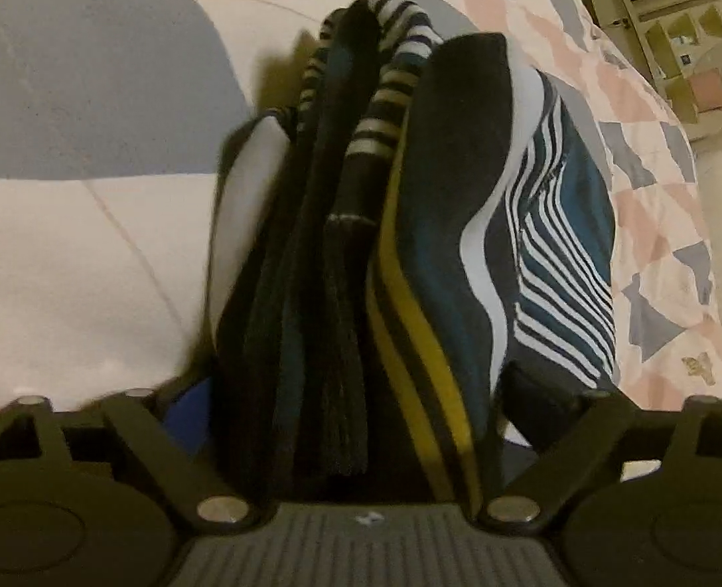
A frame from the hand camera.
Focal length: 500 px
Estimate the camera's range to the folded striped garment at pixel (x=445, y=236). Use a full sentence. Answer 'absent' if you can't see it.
The distance between the lens and the folded striped garment at pixel (x=445, y=236) is 96 mm.
